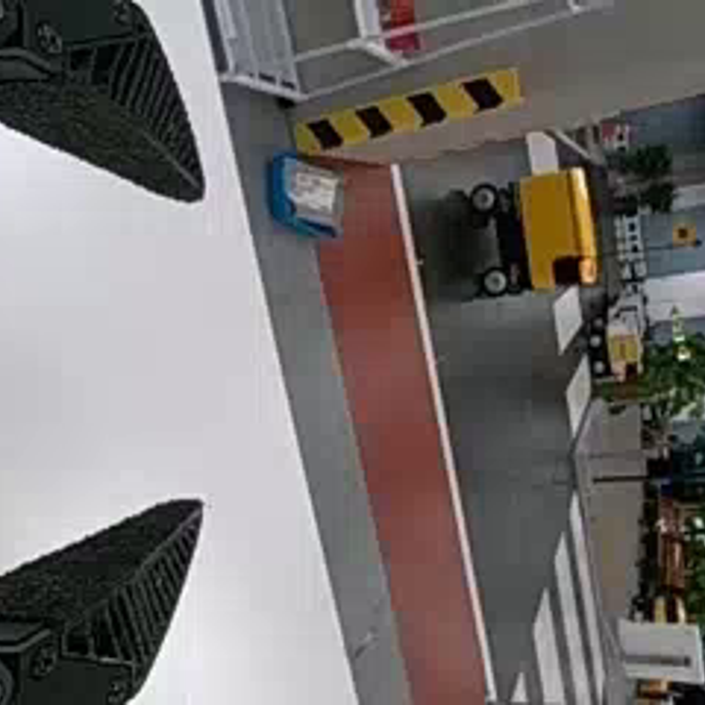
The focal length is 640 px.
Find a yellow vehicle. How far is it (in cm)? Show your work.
Position in the image: (541, 218)
Opposite edges: (528, 180), (541, 288)
Size in the image = sqrt((541 - 528)^2 + (288 - 180)^2) = 109 px
True size: about 68.2 cm
Depth = focal length * true size / size in the image = 640 * 68.2 / 109 = 400.4 cm
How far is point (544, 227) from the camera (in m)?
3.99
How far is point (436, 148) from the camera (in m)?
2.61
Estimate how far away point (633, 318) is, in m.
9.21
